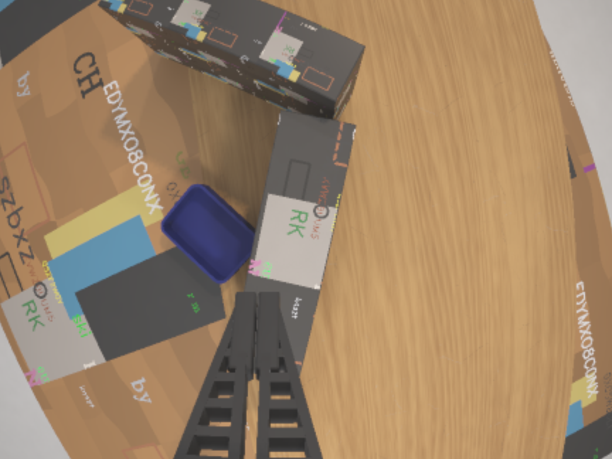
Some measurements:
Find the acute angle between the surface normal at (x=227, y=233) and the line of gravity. ~0°.
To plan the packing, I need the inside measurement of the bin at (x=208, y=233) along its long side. ~7.0 centimetres.
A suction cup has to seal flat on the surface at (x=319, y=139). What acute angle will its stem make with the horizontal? ~90°.
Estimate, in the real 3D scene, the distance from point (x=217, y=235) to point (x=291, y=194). ~12.6 centimetres.
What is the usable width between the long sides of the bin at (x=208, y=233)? ~4.8 centimetres.
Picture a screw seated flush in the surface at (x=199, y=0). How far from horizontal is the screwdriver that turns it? ~90°.
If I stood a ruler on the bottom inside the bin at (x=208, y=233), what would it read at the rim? ~1.9 centimetres.
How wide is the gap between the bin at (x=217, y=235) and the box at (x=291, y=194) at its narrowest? ~0.7 centimetres.
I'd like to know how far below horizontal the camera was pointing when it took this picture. ~85°.
